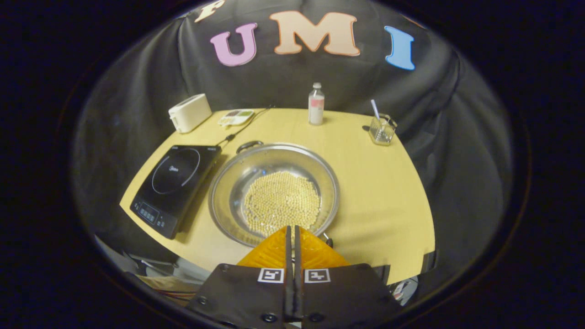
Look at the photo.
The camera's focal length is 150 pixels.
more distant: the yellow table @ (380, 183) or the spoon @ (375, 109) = spoon
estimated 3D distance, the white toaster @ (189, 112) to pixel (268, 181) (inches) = 23.6
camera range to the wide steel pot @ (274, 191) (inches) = 14.1
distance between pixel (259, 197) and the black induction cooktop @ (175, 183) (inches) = 10.2
